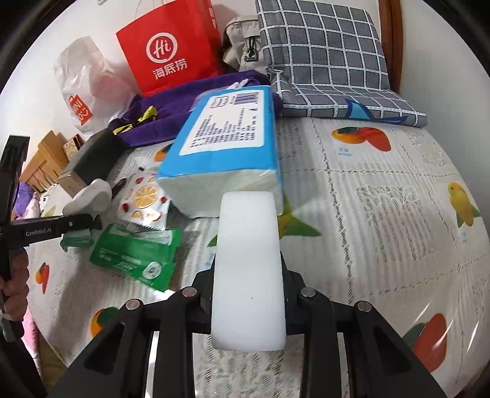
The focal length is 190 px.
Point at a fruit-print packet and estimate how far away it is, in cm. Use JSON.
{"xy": [143, 205], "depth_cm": 15.6}
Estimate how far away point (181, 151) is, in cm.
13.6
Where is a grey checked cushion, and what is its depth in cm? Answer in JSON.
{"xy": [324, 57], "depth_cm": 25.5}
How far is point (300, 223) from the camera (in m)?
0.147
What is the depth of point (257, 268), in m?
0.081
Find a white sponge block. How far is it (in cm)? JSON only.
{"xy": [247, 315], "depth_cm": 6.6}
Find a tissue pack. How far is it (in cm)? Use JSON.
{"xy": [223, 149], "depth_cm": 12.6}
